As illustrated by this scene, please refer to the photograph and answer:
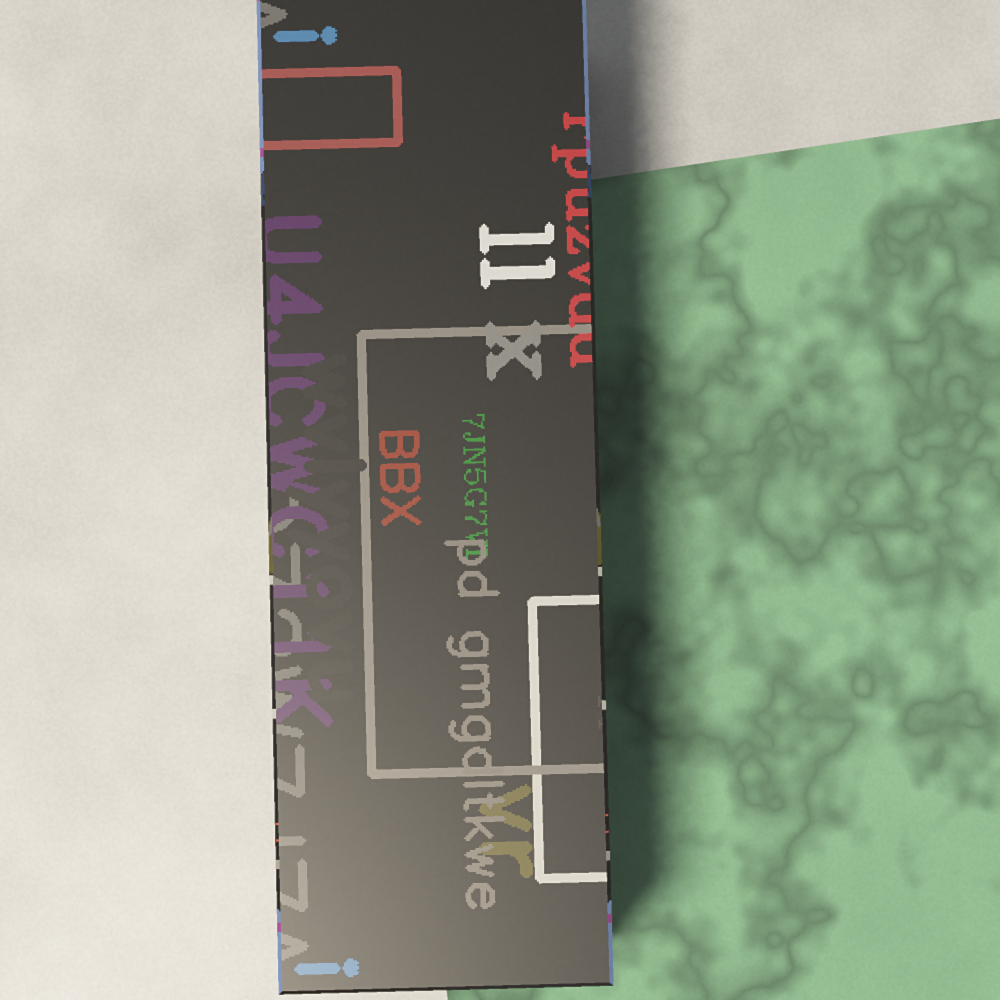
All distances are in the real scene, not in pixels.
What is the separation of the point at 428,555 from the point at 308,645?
0.029 metres

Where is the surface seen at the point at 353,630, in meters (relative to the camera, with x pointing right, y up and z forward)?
(-0.029, -0.025, 0.553)

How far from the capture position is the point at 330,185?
0.557 metres

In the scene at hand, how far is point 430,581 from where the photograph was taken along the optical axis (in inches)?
21.80

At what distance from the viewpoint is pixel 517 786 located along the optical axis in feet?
1.810

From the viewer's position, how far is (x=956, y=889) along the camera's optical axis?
24.51 inches

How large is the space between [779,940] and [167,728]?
14.2 cm

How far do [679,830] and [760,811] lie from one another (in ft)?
0.060

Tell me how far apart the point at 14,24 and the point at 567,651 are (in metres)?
0.198

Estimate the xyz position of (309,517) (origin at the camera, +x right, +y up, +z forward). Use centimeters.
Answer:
(-3.7, -0.3, 55.4)

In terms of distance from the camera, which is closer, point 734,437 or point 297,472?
point 297,472

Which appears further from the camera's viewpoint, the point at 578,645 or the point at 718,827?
the point at 718,827

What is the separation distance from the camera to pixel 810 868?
0.623 metres

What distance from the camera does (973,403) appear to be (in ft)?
2.060

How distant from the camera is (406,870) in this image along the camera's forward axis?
0.551 meters

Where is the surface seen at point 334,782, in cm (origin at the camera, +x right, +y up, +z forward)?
(-3.2, -5.5, 55.2)

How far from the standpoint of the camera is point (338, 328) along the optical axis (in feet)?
1.824

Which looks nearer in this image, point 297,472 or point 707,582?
point 297,472

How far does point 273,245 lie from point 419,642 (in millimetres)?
83

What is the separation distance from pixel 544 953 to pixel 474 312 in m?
0.126

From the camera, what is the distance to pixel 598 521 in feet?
1.820
